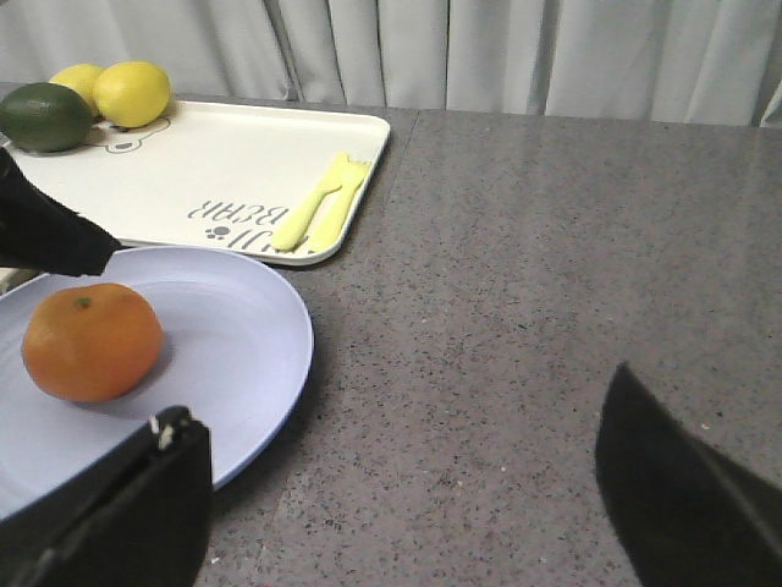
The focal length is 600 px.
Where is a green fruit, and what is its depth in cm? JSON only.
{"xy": [44, 116], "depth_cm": 58.4}
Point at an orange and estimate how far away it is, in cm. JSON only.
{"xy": [93, 336], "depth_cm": 33.3}
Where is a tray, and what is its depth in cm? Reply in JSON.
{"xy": [213, 174], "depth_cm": 58.4}
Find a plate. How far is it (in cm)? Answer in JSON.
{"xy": [237, 349], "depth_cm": 39.7}
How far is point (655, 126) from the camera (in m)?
0.660
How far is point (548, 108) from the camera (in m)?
0.687
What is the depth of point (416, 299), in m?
0.439
